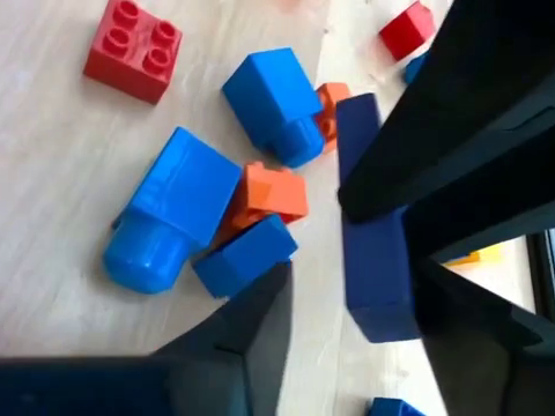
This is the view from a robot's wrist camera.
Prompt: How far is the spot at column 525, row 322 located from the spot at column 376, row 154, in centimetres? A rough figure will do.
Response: ~5 cm.

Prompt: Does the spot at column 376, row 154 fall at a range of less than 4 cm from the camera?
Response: No.

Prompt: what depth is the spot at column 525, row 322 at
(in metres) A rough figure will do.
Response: ~0.06 m.

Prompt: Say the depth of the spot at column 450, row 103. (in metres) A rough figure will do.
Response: ~0.08 m.

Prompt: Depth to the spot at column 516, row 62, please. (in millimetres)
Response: ~75 mm.

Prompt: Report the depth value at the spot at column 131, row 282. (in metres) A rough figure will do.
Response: ~0.13 m.

